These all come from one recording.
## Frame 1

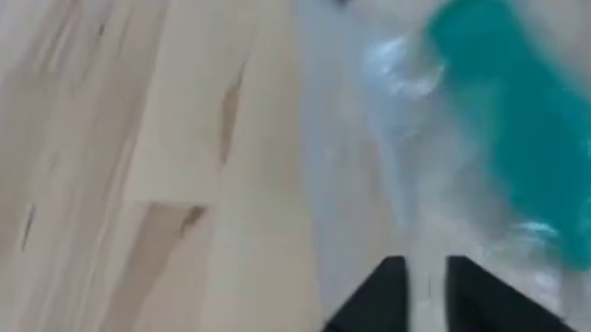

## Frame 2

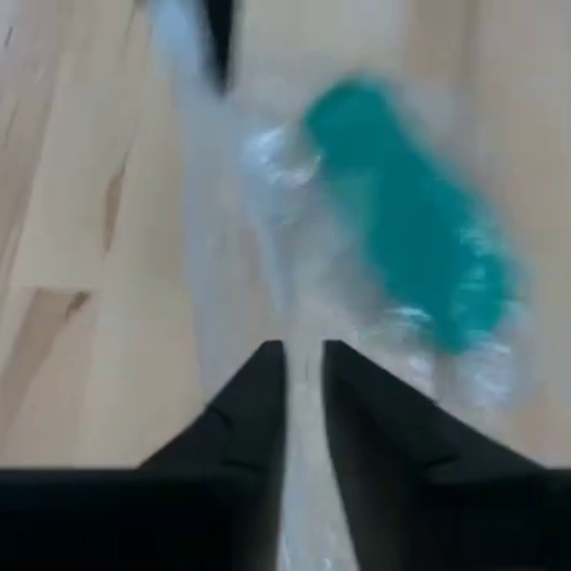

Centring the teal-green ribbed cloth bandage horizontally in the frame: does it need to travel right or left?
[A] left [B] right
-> A
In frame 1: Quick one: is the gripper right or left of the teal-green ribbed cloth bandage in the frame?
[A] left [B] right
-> A
